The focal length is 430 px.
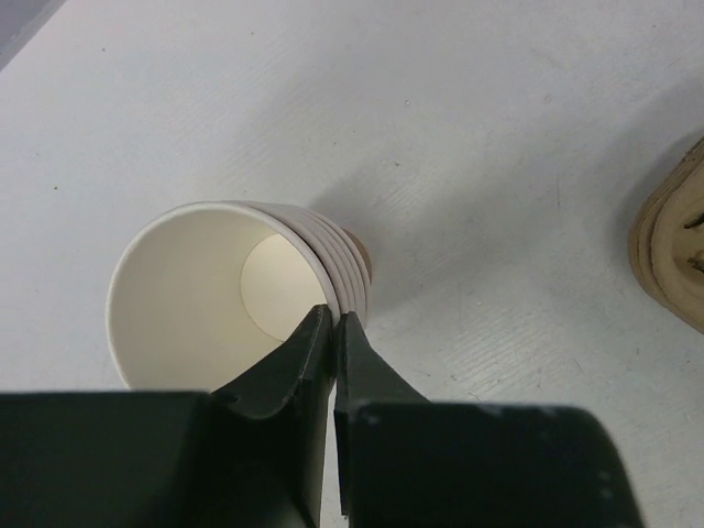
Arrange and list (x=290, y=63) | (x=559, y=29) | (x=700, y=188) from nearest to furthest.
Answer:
(x=700, y=188)
(x=559, y=29)
(x=290, y=63)

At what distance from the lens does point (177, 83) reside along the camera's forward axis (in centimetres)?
30.1

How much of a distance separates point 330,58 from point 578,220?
18.7 cm

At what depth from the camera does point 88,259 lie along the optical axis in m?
0.331

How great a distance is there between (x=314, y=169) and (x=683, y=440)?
11.52 inches

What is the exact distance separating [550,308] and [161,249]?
230 millimetres

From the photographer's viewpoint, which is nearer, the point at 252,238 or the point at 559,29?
the point at 252,238

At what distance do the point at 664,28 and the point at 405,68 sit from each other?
14.7 centimetres

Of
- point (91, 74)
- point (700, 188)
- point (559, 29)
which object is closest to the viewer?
point (700, 188)

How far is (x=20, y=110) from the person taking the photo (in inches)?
12.85

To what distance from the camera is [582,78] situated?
10.02 inches

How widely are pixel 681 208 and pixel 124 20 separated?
360 mm

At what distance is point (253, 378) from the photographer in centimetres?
8.5

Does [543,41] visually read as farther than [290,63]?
No

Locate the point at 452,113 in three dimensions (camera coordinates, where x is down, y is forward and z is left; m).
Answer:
(-0.097, 0.271, -0.065)

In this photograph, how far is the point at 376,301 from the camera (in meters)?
0.293

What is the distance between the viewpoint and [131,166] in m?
0.315

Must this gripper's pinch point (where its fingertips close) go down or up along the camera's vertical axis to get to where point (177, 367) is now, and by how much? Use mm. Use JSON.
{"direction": "down", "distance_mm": 24}

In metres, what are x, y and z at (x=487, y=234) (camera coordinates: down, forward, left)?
(-0.022, 0.276, -0.088)

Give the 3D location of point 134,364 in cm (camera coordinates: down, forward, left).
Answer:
(3.6, 16.3, 8.2)

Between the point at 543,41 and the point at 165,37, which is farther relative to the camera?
the point at 165,37

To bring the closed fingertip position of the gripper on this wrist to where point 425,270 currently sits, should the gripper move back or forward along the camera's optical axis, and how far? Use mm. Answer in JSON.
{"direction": "forward", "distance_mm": 136}

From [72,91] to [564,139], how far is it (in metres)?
0.345

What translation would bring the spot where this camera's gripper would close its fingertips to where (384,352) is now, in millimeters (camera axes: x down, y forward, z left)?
(40, 149, -29)

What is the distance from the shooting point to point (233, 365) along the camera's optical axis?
0.656 ft

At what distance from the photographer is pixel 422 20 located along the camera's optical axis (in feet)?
0.875

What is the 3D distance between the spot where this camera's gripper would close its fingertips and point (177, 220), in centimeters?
6.7
